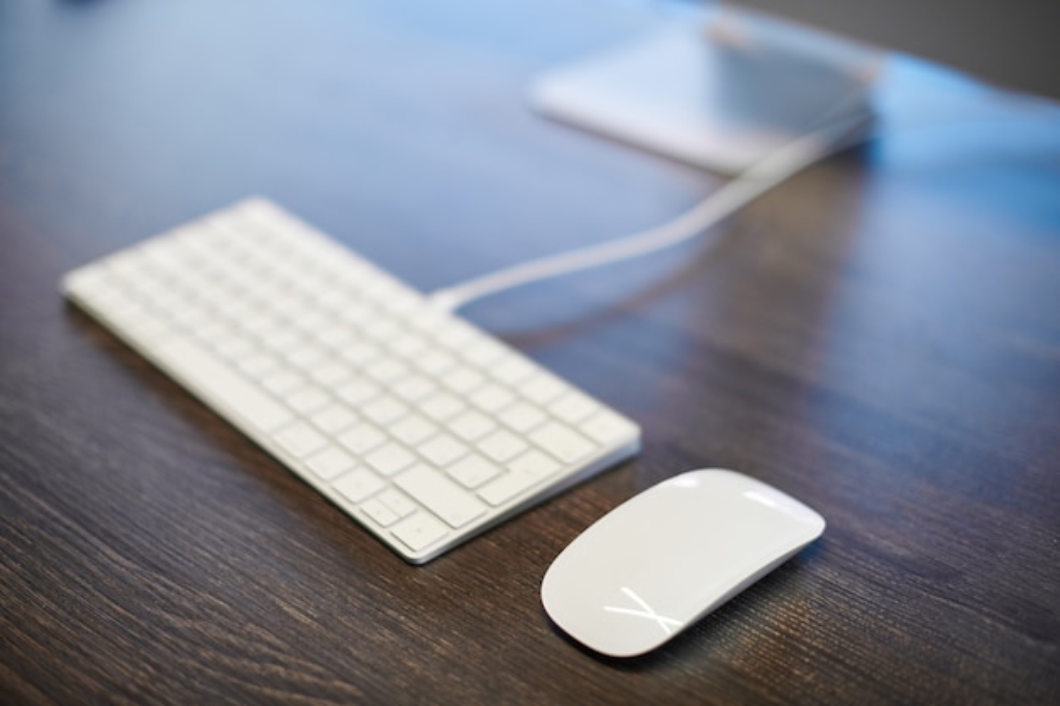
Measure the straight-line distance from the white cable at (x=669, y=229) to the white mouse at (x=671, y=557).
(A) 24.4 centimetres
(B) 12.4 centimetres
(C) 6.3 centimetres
(A) 24.4 centimetres
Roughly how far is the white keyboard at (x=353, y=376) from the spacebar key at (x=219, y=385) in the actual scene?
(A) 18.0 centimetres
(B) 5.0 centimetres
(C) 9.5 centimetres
(B) 5.0 centimetres
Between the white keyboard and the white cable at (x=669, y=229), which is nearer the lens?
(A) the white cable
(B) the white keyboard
(B) the white keyboard
